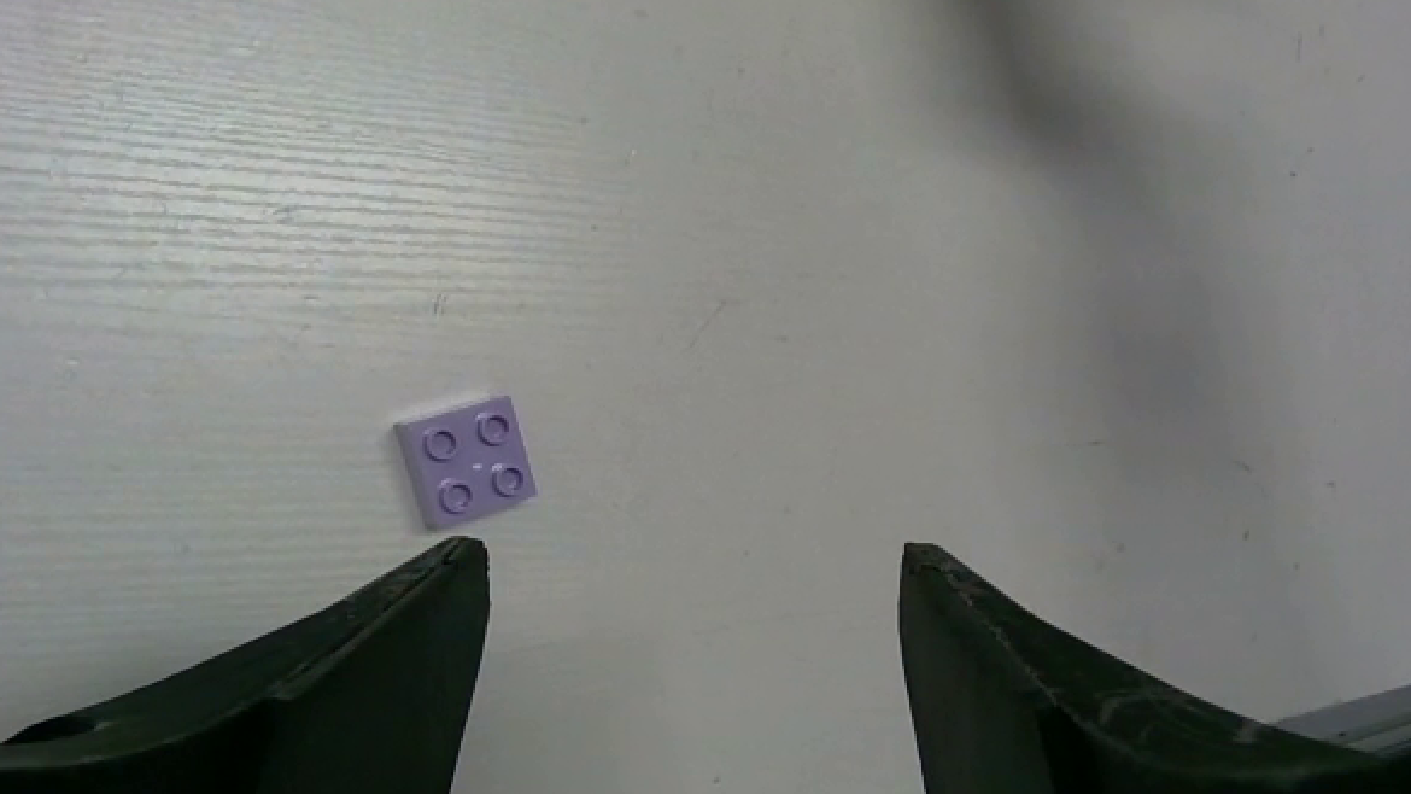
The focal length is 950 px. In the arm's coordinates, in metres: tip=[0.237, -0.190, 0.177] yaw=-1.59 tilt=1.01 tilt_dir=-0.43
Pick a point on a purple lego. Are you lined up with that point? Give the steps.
Purple lego: pixel (464, 457)
Where the gripper would land if lowered straight down: (439, 516)
Offset right in the image ≈ 0.007 m
Offset up in the image ≈ 0.017 m
Image right, in the arm's axes = (cos(yaw), sin(yaw)) = (cos(-1.59), sin(-1.59)) = (-0.019, -1.000)
Image up, in the arm's axes = (-sin(yaw), cos(yaw)) = (1.000, -0.019)
Move = offset right × image right + offset up × image up = 0.007 × (-0.019, -1.000) + 0.017 × (1.000, -0.019) = (0.017, -0.007) m
Goal = tip + move = (0.237, -0.190) + (0.017, -0.007) = (0.254, -0.197) m
Distance to move = √(0.017² + (-0.007)²) = 0.018 m
Lined up (within 0.02 m)? 0.018 < 0.02, so yes
